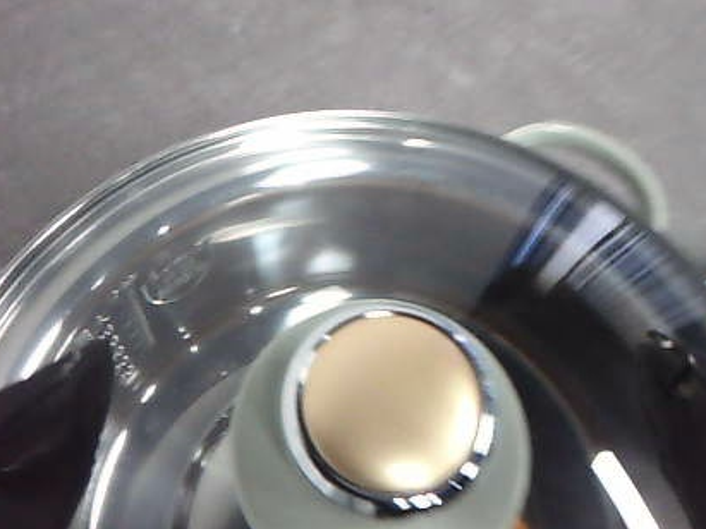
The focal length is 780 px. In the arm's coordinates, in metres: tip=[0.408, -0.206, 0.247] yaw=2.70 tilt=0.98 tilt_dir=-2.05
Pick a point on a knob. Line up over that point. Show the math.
Knob: pixel (392, 450)
Spot straight below the gripper: (369, 440)
Error right in the image ≈ 0.004 m
Error up in the image ≈ -0.002 m
Image right, in the arm's axes = (cos(yaw), sin(yaw)) = (cos(2.70), sin(2.70)) = (-0.904, 0.427)
Image up, in the arm's axes = (-sin(yaw), cos(yaw)) = (-0.427, -0.904)
Move = error right × image right + error up × image up = 0.004 × (-0.904, 0.427) + (-0.002) × (-0.427, -0.904) = (-0.003, 0.004) m
Goal = tip + move = (0.408, -0.206) + (-0.003, 0.004) = (0.405, -0.202) m
Length of the move = √((-0.003)² + 0.004²) = 0.005 m
Lined up before moving (within 0.02 m)? 0.005 < 0.02, so yes
